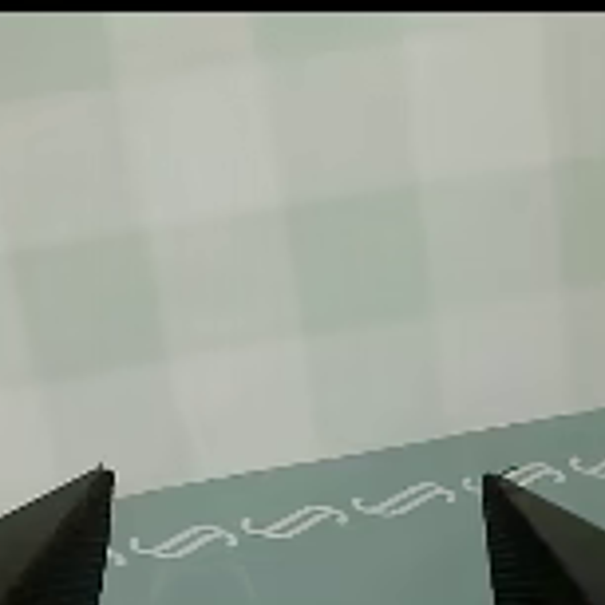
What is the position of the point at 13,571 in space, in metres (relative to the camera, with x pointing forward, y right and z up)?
(0.084, -0.026, -0.024)

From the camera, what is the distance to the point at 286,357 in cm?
28.0

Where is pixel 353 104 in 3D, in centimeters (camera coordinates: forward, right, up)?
(26.7, 1.4, 5.5)

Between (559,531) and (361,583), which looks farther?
(361,583)

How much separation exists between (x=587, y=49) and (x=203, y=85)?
10.7 centimetres

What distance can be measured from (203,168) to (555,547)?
0.192 m

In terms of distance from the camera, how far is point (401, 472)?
11.43 inches

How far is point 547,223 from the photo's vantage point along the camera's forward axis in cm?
27.8

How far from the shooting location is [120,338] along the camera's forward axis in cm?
27.4

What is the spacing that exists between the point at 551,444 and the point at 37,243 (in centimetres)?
16.5

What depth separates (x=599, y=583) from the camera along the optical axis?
8.4 centimetres

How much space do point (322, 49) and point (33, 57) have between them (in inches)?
3.03

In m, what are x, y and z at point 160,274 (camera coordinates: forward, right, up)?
(0.272, -0.040, 0.008)

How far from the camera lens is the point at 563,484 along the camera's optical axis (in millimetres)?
296

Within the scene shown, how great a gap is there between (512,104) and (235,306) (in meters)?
0.097

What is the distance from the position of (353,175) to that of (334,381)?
0.061m

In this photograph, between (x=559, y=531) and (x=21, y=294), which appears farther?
(x=21, y=294)

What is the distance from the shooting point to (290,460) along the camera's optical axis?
286 millimetres

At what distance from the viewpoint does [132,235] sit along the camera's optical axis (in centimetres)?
26.9

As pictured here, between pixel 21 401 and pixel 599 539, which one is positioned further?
pixel 21 401

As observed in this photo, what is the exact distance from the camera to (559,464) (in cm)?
29.5
